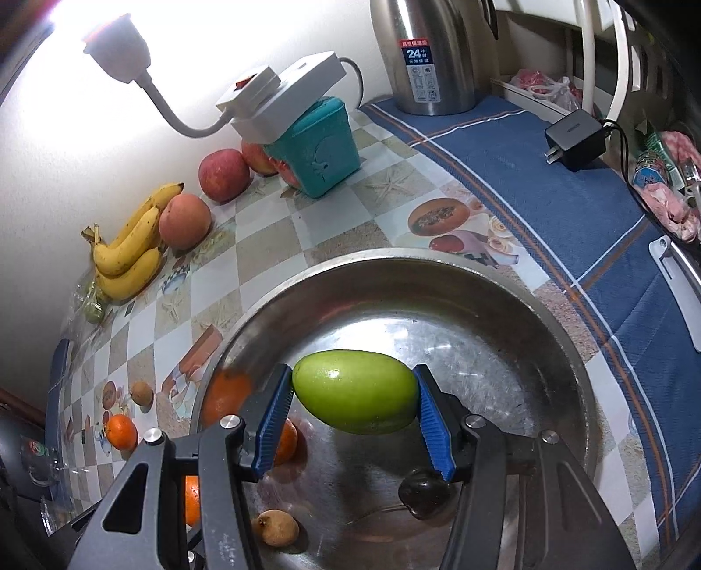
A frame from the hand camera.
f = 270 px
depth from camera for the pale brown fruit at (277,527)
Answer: 10.8 centimetres.
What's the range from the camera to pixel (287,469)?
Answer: 14.5 centimetres.
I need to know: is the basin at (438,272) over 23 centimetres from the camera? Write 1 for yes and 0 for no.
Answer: 0
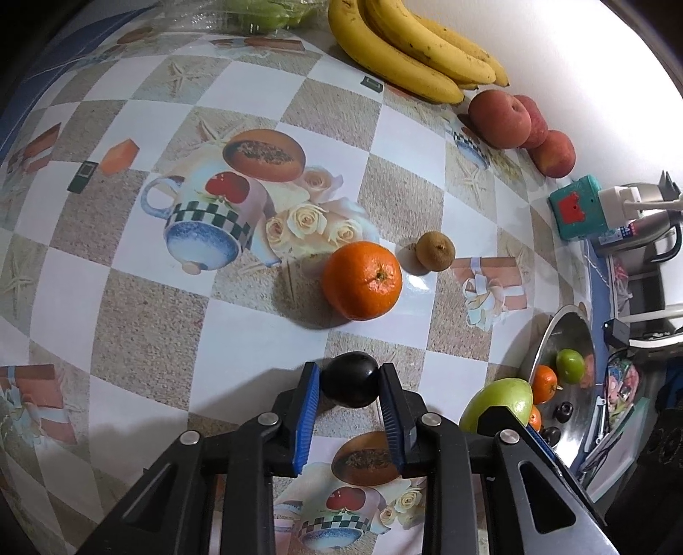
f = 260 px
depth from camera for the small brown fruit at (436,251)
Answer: 14.8 centimetres.
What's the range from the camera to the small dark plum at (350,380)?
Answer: 11.4 centimetres.
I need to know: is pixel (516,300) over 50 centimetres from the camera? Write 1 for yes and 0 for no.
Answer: 0
